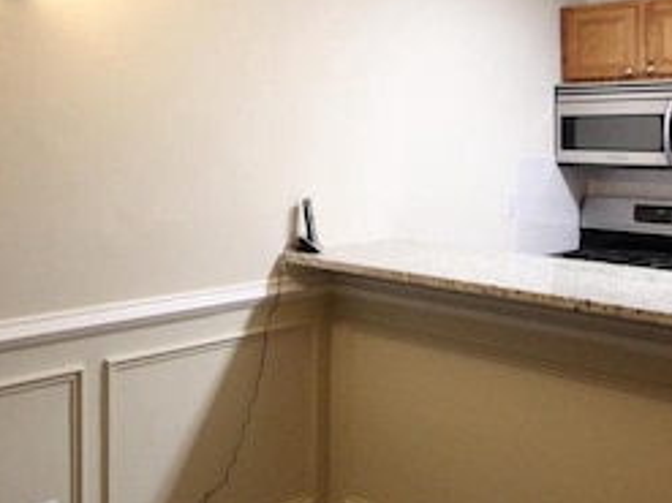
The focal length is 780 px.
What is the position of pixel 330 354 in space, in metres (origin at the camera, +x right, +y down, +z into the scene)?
(-0.04, 0.35, 2.91)

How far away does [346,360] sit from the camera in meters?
2.88

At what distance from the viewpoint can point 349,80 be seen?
2873mm

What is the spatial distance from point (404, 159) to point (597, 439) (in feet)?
4.13

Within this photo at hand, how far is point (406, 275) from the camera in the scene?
7.90ft

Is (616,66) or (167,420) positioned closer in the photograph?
(167,420)

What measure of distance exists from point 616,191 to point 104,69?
133 inches

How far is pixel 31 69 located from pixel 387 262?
1252 mm

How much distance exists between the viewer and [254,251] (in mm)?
2602

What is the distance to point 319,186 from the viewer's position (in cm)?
281

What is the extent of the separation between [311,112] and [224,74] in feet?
1.39

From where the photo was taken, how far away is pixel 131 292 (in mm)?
2249

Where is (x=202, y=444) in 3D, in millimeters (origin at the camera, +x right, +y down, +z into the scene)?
(-432, 594, 2526)

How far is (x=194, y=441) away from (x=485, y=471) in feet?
2.88

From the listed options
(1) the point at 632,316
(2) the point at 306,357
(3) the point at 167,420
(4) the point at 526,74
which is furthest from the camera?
(4) the point at 526,74

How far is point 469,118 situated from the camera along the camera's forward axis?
357 centimetres

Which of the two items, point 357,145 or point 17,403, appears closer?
point 17,403

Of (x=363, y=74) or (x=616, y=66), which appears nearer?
(x=363, y=74)

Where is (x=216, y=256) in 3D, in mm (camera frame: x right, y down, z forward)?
(-387, 13, 2478)

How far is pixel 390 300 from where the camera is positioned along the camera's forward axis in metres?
2.72

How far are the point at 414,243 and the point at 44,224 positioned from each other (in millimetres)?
1481

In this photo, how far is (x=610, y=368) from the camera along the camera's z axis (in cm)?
230

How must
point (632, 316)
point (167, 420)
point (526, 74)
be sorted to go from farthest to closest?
1. point (526, 74)
2. point (167, 420)
3. point (632, 316)
